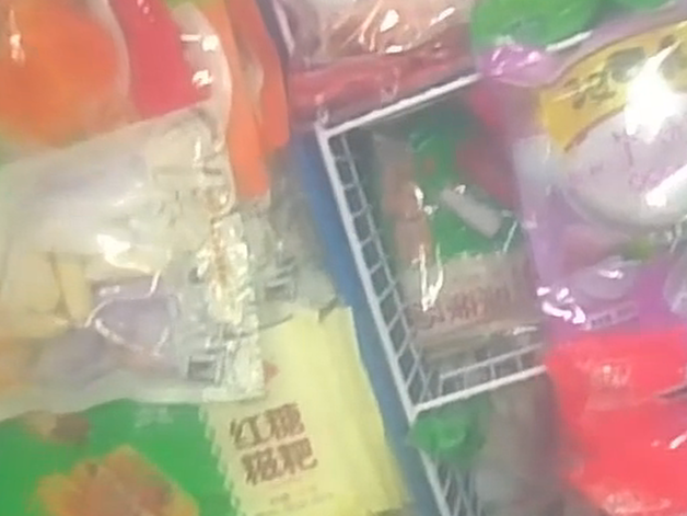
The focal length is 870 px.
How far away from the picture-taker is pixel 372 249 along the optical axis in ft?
2.122

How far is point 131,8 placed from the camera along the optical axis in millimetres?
507

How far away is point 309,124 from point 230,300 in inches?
5.12

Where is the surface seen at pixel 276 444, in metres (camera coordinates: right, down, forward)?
(-0.044, 0.121, 0.577)

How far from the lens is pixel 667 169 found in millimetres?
522

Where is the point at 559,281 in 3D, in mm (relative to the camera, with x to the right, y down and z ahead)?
(140, 15, 561)

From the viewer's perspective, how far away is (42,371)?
1.748ft

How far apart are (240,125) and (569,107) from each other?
7.98 inches

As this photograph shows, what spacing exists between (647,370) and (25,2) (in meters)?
0.432

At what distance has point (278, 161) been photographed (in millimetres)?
638

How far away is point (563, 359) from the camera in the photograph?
55.8cm

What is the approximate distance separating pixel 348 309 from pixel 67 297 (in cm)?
17.6

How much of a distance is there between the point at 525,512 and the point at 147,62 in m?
0.458

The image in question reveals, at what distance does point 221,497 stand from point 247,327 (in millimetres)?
137

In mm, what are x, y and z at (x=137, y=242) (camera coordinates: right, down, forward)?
(-122, -9, 523)

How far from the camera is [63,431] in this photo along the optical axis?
59.5cm

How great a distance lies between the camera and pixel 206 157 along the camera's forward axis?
52.5cm

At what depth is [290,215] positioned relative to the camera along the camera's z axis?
2.111 feet
